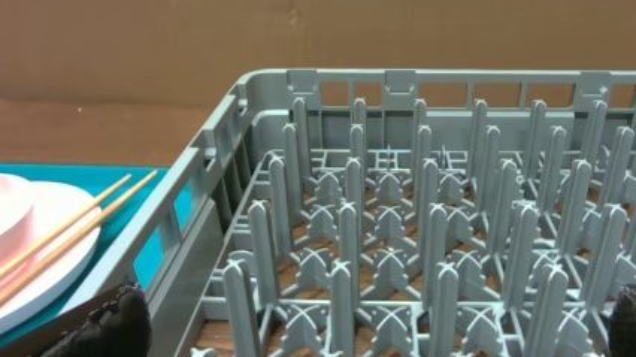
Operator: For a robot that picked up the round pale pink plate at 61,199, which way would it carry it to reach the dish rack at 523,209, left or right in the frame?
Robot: Right.
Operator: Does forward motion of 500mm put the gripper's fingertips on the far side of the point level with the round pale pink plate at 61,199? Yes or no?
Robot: Yes.
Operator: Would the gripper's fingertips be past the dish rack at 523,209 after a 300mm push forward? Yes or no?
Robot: Yes.
